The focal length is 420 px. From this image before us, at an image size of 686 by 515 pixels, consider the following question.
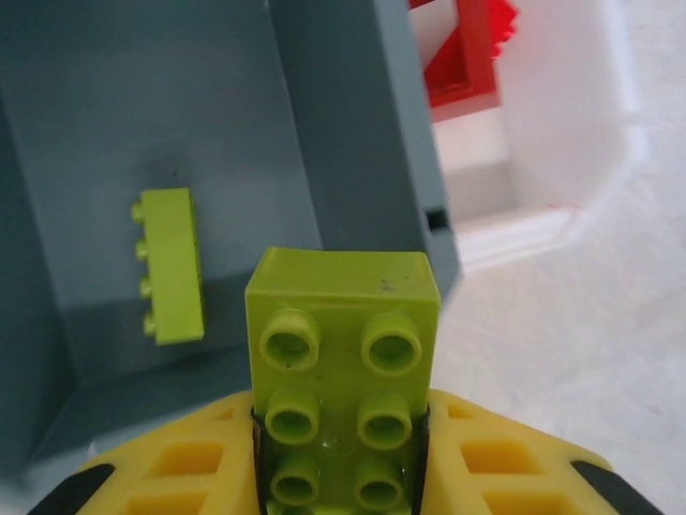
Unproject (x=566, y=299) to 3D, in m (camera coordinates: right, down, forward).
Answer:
(0.149, 0.027, 0.272)

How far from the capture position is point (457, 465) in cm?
6.2

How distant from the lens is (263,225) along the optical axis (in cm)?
21.6

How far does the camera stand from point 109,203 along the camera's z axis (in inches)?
7.74

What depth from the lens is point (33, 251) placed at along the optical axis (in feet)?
0.585

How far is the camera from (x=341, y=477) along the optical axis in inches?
3.23

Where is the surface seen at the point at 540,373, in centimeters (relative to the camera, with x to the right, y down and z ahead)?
(13.0, 7.3, 26.7)

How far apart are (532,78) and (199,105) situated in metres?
0.178

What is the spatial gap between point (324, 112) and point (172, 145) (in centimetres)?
8.1

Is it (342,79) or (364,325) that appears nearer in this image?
(364,325)

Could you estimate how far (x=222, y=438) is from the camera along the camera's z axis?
69 mm

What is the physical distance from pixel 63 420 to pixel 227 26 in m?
0.193

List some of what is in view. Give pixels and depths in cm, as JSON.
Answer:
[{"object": "white tray", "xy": [557, 161], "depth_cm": 22.7}, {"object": "red hollow square", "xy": [466, 64], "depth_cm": 18.6}, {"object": "lime green brick", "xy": [343, 354], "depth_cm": 7.4}, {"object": "grey-blue bin", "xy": [139, 97], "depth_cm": 20.0}]

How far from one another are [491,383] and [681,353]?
15.9 centimetres

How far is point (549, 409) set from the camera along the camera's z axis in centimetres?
26.9

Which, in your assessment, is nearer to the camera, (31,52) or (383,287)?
(383,287)

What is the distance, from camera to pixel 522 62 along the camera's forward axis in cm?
23.4

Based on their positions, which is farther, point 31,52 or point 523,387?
point 523,387
